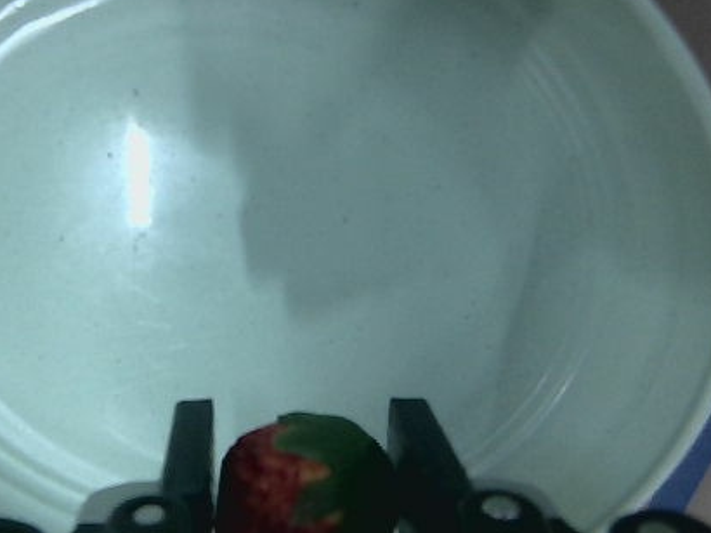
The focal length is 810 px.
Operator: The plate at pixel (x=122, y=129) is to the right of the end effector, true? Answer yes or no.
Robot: no
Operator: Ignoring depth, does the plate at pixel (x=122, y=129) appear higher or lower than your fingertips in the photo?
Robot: In the photo, the plate at pixel (x=122, y=129) appears higher than the fingertips.
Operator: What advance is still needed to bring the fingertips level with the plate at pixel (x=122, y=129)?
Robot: Around 10 mm forward.
